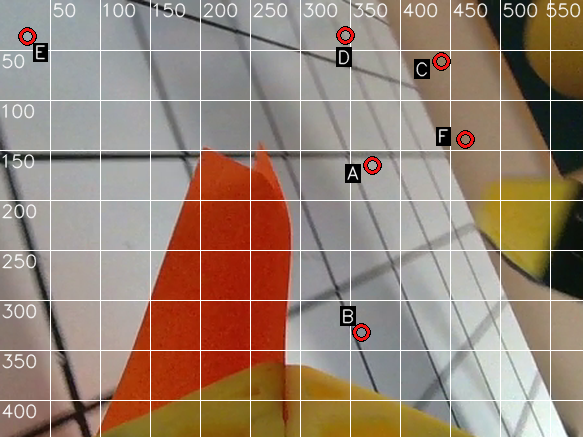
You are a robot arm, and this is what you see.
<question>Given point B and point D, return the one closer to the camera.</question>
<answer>Point B.</answer>
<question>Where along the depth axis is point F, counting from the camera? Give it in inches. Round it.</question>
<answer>About 28 in.</answer>
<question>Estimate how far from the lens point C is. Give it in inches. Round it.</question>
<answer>About 29 in.</answer>
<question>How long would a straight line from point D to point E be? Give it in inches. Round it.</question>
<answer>About 16 in.</answer>
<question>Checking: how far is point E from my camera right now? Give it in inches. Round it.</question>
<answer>About 9 in.</answer>
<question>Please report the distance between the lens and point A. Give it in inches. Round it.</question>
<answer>About 19 in.</answer>
